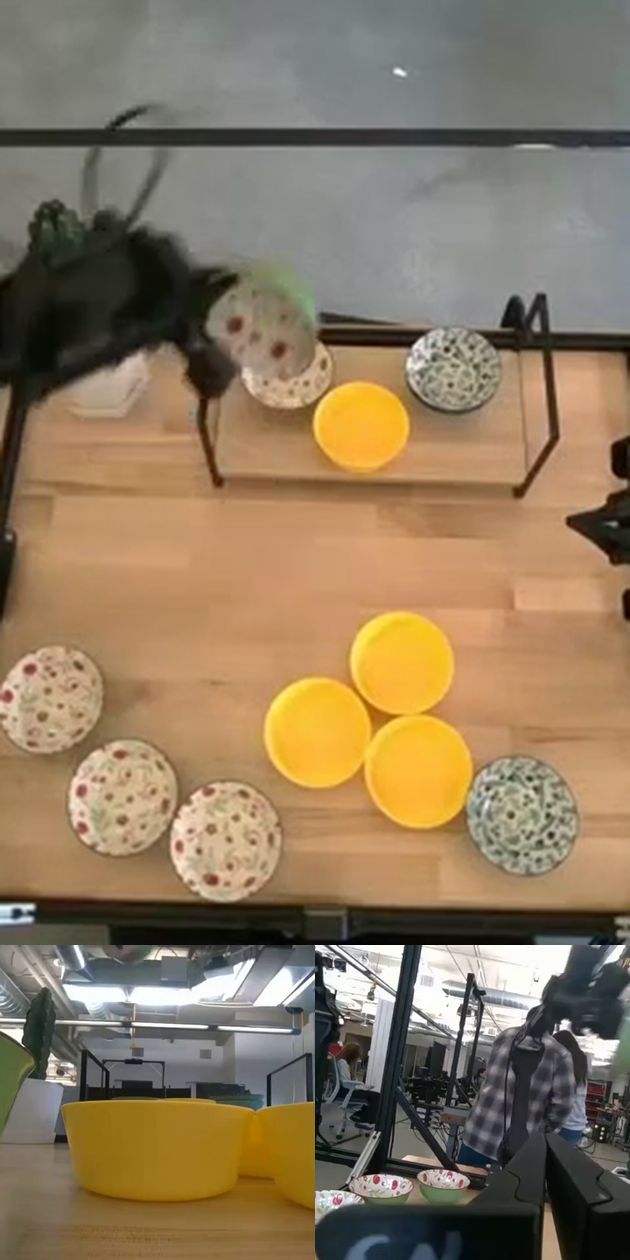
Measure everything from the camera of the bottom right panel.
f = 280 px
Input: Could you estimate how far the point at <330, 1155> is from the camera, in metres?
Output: 0.751m
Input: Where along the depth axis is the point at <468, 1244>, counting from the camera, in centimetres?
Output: 3.6cm
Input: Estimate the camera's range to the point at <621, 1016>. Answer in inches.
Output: 16.6in
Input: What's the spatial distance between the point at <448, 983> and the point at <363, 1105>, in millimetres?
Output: 2165mm
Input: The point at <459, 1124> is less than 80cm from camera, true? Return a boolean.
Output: false
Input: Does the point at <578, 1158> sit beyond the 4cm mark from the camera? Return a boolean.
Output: true
